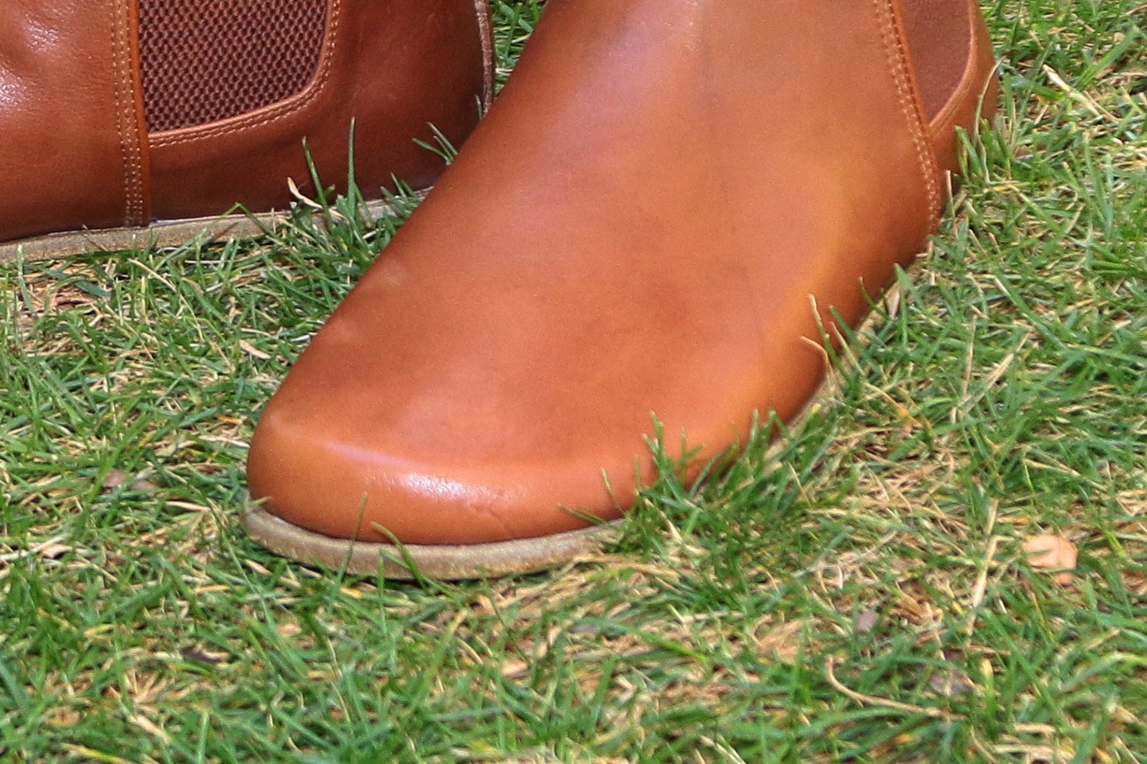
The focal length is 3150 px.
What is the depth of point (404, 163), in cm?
83.9
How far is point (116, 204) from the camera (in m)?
0.81
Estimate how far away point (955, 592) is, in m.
0.69
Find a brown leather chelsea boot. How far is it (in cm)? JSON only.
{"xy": [19, 64], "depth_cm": 79.5}
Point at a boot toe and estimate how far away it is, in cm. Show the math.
Location: (407, 485)
Edges: (247, 457), (618, 513)
Apparent span = √((618 − 247)² + (513 − 457)²) = 375 px
Actual span ≈ 8.4 cm
Distance from the camera = focal length × actual span / apparent span = 3150 × 8.4 / 375 = 70.6 cm
